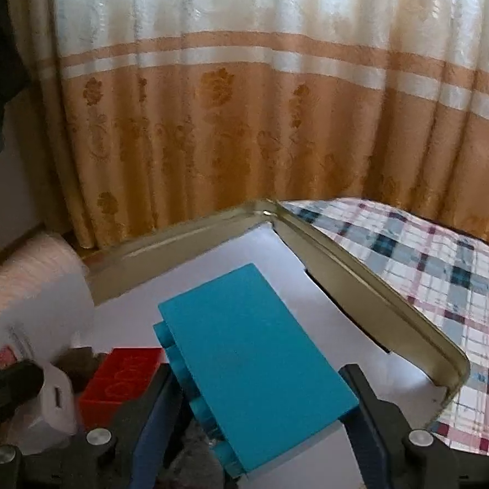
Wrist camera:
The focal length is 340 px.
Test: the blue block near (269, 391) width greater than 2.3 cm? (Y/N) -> Y.
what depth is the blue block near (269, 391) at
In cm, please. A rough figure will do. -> Approx. 9 cm.
